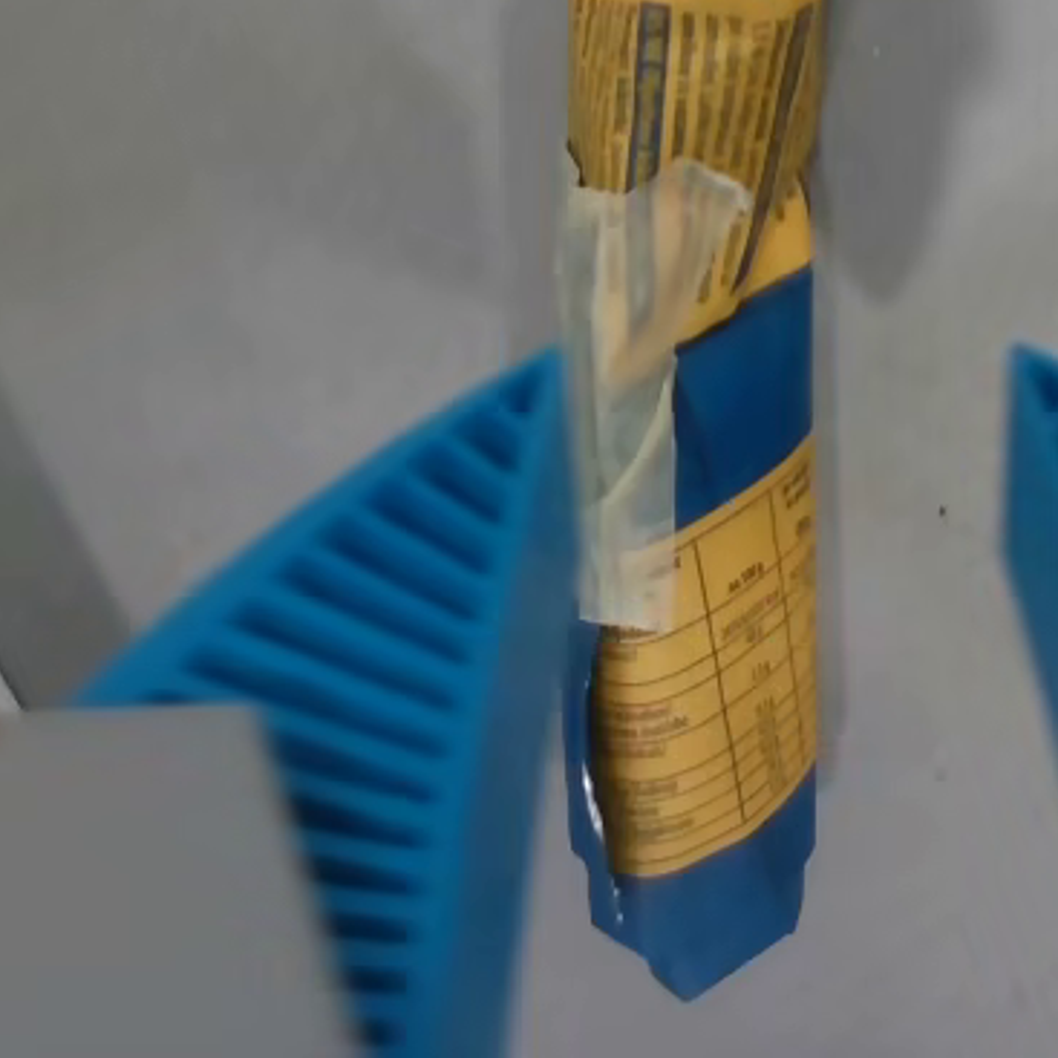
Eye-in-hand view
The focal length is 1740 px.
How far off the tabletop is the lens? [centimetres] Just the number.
21.9

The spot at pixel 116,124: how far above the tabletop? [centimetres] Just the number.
0.0

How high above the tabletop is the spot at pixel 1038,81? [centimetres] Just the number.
0.0

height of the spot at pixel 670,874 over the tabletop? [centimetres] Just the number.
3.5

